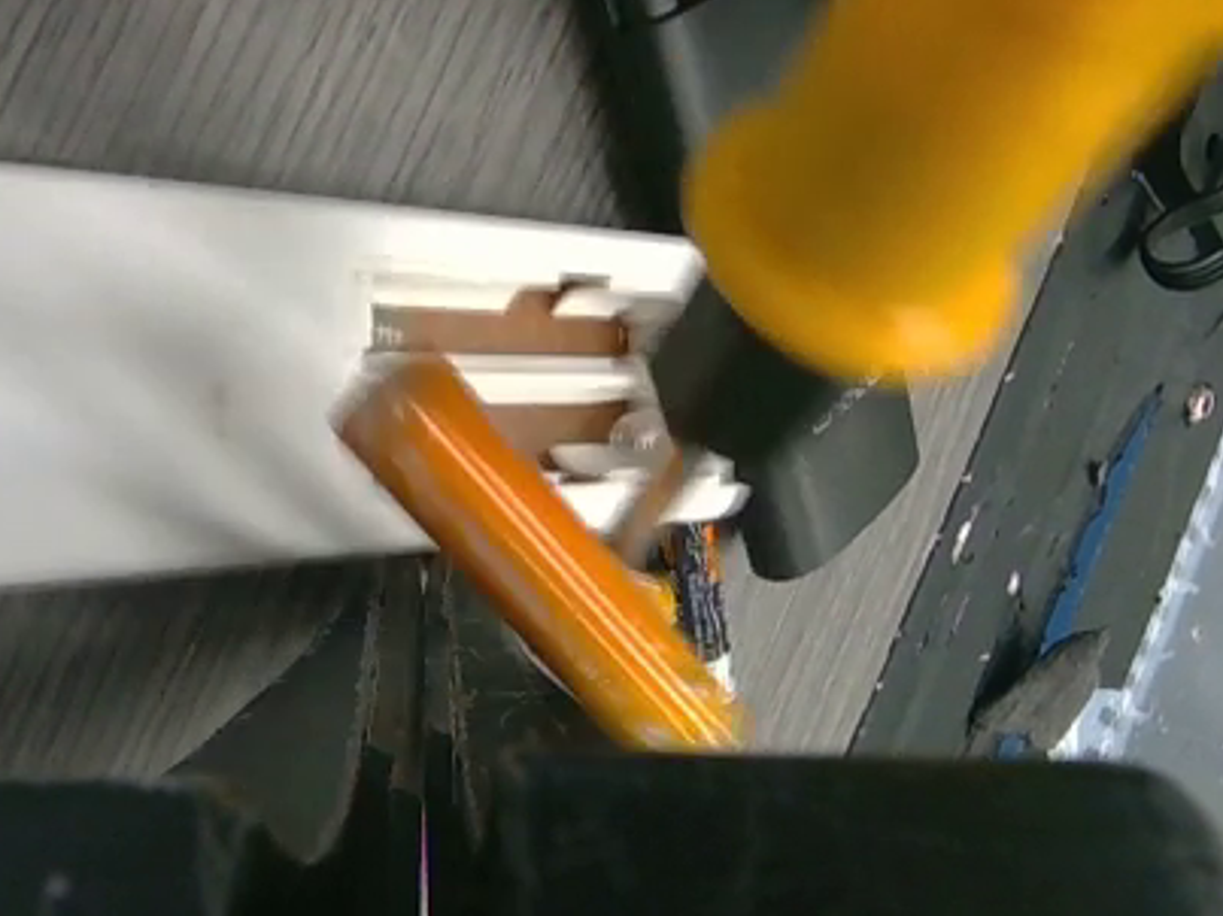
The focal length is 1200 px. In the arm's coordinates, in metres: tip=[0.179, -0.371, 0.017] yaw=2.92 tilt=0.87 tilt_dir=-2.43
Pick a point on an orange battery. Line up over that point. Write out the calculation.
Orange battery: pixel (593, 620)
Where the gripper would land: (393, 566)
Gap right in the picture ≈ -0.014 m (as if seen from straight overhead; perspective puts the point's pixel right of the landing spot)
Gap up in the picture ≈ 0.012 m (as if seen from straight overhead; perspective puts the point's pixel below the landing spot)
Picture right, in the arm's axes = (cos(yaw), sin(yaw)) = (cos(2.92), sin(2.92)) = (-0.976, 0.220)
Picture up, in the arm's axes = (-sin(yaw), cos(yaw)) = (-0.220, -0.976)
Move = gap right * picture right + gap up * picture up = -0.014 * (-0.976, 0.220) + 0.012 * (-0.220, -0.976) = (0.011, -0.015) m
Target = tip + move = (0.179, -0.371) + (0.011, -0.015) = (0.190, -0.386) m
Length of the move = sqrt(0.011^2 + (-0.015)^2) = 0.019 m
Lined up before moving (within 0.02 m)? 0.019 < 0.02, so yes
